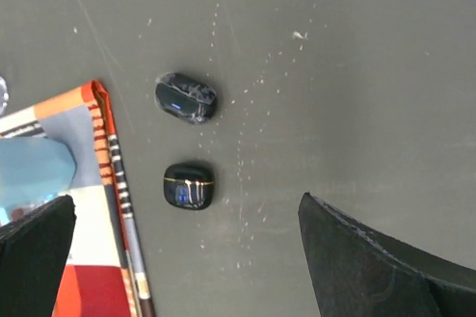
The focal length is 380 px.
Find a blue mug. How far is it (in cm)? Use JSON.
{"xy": [0, 174], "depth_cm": 36.9}
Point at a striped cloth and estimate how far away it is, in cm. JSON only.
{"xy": [103, 303], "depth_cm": 45.7}
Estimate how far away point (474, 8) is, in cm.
25.5
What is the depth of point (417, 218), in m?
0.283
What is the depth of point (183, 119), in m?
0.362
